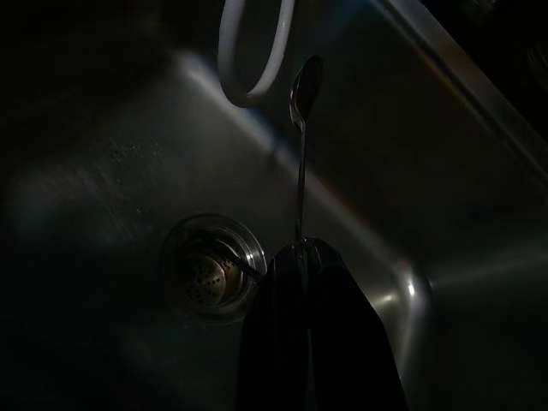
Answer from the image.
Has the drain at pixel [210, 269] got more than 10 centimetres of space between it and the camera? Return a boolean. True
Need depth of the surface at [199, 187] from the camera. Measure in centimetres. About 34.8 centimetres.
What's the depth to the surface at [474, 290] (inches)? About 14.4 inches.
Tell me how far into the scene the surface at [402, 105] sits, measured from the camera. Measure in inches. About 12.1 inches.
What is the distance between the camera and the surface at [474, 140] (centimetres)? About 29.8 centimetres.
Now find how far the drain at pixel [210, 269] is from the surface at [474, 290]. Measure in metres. About 0.277 metres.
